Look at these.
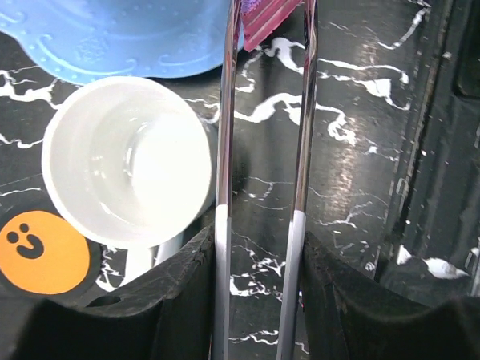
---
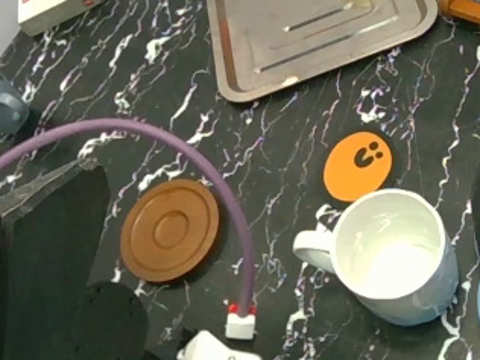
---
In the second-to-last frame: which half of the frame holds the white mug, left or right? left
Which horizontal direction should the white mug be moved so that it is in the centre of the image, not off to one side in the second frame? left
